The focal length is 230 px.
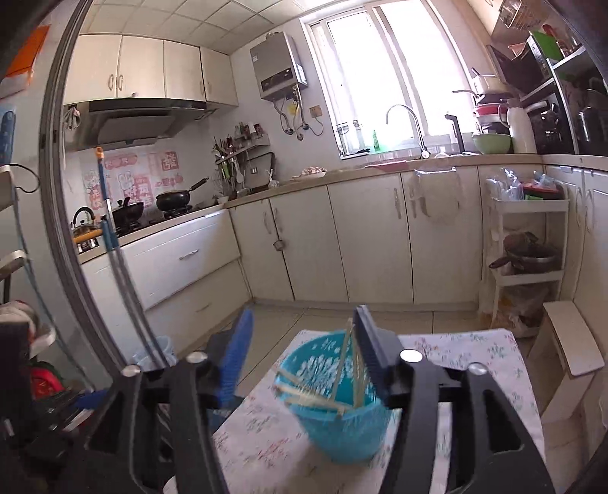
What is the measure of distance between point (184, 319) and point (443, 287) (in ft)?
4.60

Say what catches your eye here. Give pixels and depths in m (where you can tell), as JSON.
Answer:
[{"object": "wooden stool", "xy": [574, 346]}, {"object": "holder", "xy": [334, 414], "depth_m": 0.165}, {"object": "white rack trolley", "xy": [529, 277]}, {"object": "mop handle", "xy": [114, 243], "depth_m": 0.469}, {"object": "chopsticks", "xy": [342, 361]}]

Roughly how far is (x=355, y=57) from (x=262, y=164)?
3.765ft

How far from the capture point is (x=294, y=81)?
1319 mm

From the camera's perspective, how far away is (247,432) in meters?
0.29

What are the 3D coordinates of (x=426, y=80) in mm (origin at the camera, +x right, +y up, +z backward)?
(842, 1202, -1109)

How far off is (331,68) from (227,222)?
1.40 meters

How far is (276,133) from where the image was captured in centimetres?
168.6

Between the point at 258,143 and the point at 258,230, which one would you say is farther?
the point at 258,143

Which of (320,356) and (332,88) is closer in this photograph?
(320,356)

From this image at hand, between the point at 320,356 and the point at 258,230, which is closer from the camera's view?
the point at 320,356

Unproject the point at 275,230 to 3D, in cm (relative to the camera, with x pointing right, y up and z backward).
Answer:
(-16.7, 14.4, -136.4)

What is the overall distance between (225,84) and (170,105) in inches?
28.30

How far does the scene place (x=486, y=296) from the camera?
2.541ft

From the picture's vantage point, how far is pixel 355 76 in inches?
51.80

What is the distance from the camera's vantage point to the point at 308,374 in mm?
264

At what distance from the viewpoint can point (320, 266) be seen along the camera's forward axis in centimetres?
131.6

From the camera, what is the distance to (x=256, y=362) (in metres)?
1.08
